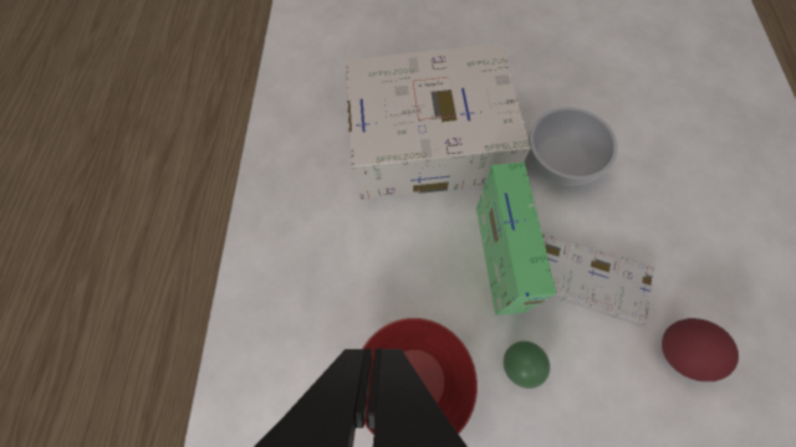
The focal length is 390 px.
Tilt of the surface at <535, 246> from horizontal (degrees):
0 degrees
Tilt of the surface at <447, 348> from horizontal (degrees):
67 degrees
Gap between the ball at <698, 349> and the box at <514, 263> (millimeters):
124 mm
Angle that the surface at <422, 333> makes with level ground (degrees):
68 degrees
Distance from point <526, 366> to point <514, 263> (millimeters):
99 mm
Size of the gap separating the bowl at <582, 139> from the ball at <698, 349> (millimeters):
160 mm
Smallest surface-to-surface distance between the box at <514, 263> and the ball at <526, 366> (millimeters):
29 mm
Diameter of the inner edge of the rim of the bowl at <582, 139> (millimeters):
87 mm
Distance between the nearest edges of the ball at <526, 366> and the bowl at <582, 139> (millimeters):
176 mm
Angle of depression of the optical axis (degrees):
68 degrees
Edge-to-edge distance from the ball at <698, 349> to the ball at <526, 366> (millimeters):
109 mm
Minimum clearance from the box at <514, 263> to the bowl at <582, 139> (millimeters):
46 mm
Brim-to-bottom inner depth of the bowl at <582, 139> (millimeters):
35 mm
